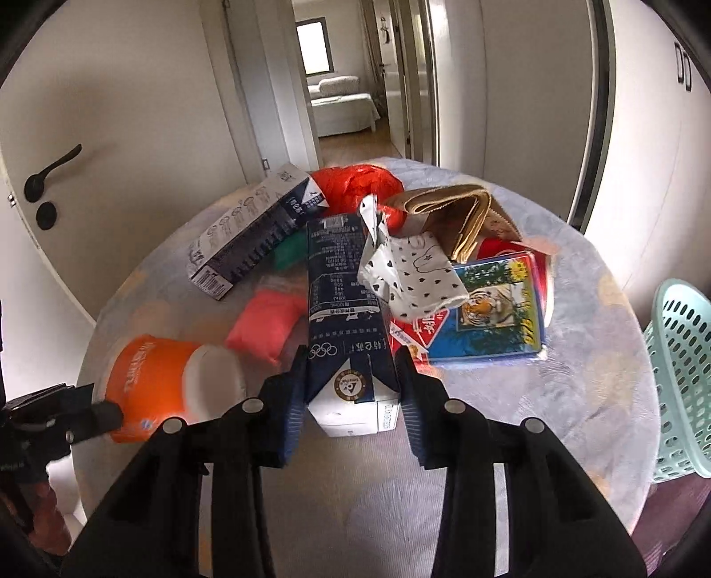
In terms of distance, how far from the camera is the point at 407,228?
0.810 feet

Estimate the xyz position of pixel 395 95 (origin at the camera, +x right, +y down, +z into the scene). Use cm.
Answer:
(37.6, -178.6, 205.5)

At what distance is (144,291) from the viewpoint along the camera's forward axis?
253 millimetres

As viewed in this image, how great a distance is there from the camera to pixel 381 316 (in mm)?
122

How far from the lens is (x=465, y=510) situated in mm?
41

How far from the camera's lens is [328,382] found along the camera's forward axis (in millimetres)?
102

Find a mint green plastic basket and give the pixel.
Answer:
(680, 378)

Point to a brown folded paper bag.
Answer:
(453, 214)

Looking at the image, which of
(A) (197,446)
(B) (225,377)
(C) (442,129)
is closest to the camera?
(A) (197,446)

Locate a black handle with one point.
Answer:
(34,187)

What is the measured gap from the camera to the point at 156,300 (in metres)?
0.24

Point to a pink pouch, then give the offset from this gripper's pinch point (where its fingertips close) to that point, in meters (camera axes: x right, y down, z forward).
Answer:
(267, 329), offset (-0.059, -0.009, 0.046)

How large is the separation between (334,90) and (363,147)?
5.670 ft

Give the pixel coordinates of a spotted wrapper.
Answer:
(409,271)

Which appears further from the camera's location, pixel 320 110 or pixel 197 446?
pixel 320 110

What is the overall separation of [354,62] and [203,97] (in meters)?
4.12

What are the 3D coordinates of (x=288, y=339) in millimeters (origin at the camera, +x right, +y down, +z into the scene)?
(-45, 35, 182)

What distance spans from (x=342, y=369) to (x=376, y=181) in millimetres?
172

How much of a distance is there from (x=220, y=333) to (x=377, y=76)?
184.53 inches

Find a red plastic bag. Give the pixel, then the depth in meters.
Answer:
(356, 187), 0.221 meters

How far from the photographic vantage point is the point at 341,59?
334.2 centimetres

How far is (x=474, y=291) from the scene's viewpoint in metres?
0.14

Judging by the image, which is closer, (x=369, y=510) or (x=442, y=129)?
(x=369, y=510)
